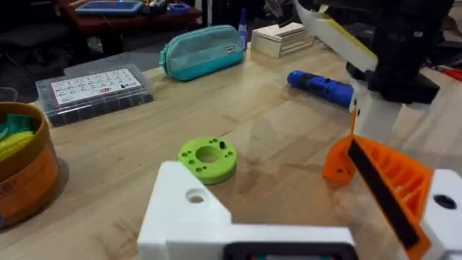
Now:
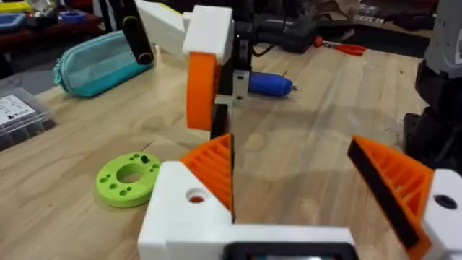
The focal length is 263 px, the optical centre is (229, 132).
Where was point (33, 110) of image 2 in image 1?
[139, 84]
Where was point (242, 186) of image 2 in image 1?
[309, 192]
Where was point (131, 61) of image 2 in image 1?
[222, 54]
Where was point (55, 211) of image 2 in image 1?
[143, 170]
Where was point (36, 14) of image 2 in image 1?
[151, 4]
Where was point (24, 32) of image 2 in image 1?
[139, 18]
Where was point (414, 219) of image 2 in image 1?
on the gripper
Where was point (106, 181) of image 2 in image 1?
[186, 156]
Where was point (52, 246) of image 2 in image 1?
[137, 198]
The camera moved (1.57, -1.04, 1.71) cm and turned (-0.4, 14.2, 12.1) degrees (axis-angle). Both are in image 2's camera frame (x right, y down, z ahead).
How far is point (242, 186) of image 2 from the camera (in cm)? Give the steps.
Match in image 1: (309, 192)
Lens distortion: small
Without the rotation = (309, 192) rotated by (0.4, -14.2, -12.1) degrees = (252, 177)
Disparity in x = 252 - 242 = 10 px
Pixels from centre = 252 - 229 = 23 px
Depth = (focal length * move right - pixels from centre * move ahead) / disparity = (263 * 1.57 - 23 * 1.71) / 10 = (412.91 - 39.33) / 10 = 373.58 / 10 = 37.4 cm
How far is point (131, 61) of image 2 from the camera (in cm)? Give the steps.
Match in image 1: (222, 54)
Lens distortion: small
Without the rotation = (222, 54) rotated by (0.4, -14.2, -12.1) degrees = (138, 59)
Disparity in x = 138 - 131 = 7 px, too small to triangulate
Depth by eye: about 63.4 cm
